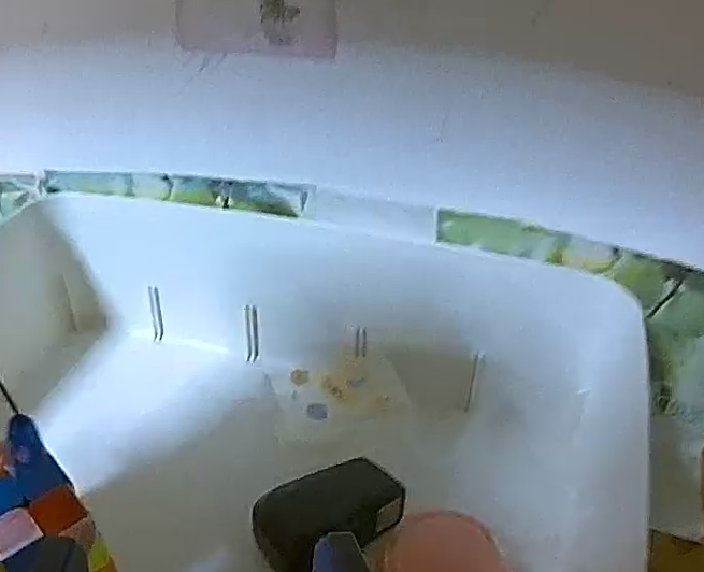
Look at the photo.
Q: how far away is the surface at (x=243, y=417) from the camera in this shot
In cm, please.
A: 32.0 cm.
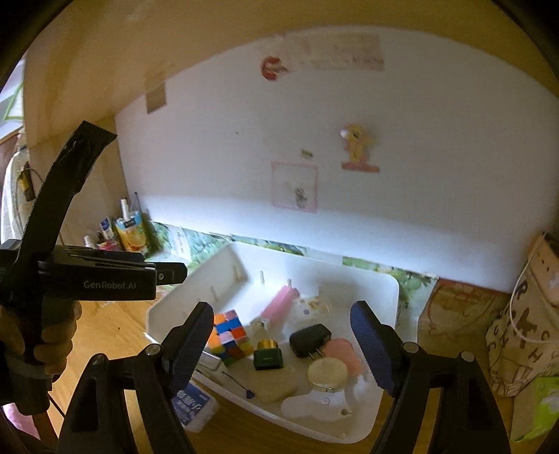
Q: how far away is the surface at (x=169, y=359) from the camera in this shot
In cm, please.
A: 6.5 cm.
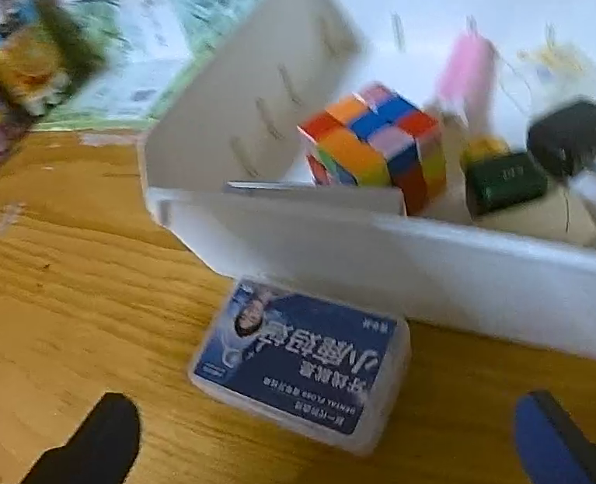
Q: how far away is the surface at (x=1, y=336) from the camera in this shot
In cm, please.
A: 30.6 cm.
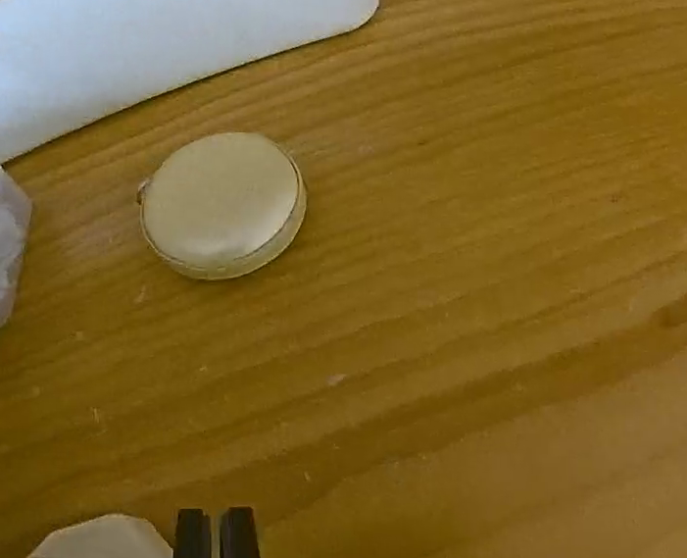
Q: how far away is the surface at (x=158, y=318) from the camera in this shot
In cm, please.
A: 18.8 cm.
